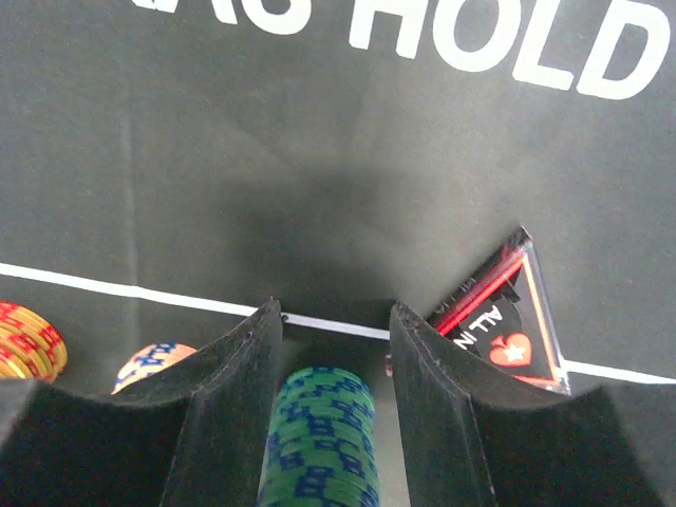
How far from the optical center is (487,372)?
85mm

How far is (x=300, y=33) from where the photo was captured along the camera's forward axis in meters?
0.110

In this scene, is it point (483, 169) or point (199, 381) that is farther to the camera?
point (483, 169)

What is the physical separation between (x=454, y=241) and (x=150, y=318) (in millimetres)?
116

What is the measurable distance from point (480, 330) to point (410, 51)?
0.094m

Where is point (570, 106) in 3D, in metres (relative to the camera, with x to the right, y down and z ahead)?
(0.066, -0.043, 0.116)

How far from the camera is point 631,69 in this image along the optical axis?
111mm

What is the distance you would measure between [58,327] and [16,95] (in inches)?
3.45

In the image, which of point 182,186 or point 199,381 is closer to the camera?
point 199,381

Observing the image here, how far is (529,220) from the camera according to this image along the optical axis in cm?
13.2

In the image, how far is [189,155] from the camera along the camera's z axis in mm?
128

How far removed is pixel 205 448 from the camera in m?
0.067

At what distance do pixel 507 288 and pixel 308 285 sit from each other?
0.068m

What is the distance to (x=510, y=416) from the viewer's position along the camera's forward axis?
0.047 meters

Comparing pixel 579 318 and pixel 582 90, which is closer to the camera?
pixel 582 90

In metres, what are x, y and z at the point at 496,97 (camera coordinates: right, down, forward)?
(0.045, -0.045, 0.116)

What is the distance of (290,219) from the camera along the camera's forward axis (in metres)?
0.136

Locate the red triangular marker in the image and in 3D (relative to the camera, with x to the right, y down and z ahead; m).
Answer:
[506,326], at (0.059, 0.024, 0.145)
